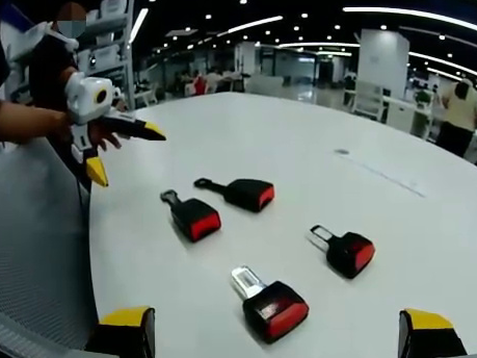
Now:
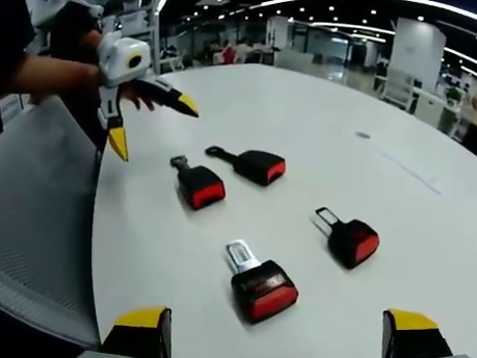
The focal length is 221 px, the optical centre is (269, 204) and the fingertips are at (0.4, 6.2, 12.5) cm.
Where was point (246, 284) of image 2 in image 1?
[259, 307]
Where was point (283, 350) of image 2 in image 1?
out of view
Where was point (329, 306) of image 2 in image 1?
[339, 316]
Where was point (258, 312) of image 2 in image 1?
[274, 331]
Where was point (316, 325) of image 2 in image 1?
[330, 335]
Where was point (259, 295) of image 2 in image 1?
[273, 315]
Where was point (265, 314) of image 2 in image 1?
[281, 333]
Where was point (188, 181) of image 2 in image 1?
[183, 215]
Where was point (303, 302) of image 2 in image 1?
[314, 316]
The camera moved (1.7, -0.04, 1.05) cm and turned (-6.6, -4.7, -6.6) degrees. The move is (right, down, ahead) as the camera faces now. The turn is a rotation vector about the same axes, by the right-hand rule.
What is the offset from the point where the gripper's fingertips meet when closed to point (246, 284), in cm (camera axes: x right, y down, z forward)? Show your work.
In image 1: (259, 307)
Lens distortion: small
Without the rotation = (259, 307) rotated by (6.6, 4.7, 6.6) degrees = (267, 277)
Parallax in x = 267 - 246 = 21 px
Pixels from centre = 267 - 269 = -2 px
Depth = (focal length × move right - pixels from centre × move ahead) / parallax = (221 × 1.7 - (-2) × 1.05) / 21 = (375.7 - (-2.1)) / 21 = 377.8 / 21 = 18.0 cm
Right of the camera ≈ -1.9 cm
Down from the camera ≈ 6.9 cm
Offset = (right, down, depth) - fingertips = (-1.9, 6.9, 18.0) - (0.4, 6.2, 12.5) = (-2.3, 0.7, 5.5) cm
Between the fingers? no
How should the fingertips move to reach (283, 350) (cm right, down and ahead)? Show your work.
In image 1: out of view, so can't triangulate
Estimated depth ≈ 16.4 cm
Right of the camera ≈ 1.2 cm
Down from the camera ≈ 12.8 cm
Offset = (right, down, depth) - fingertips = (1.2, 12.8, 16.4) - (0.4, 6.2, 12.5) = (0.8, 6.6, 3.9) cm
Between the fingers? no
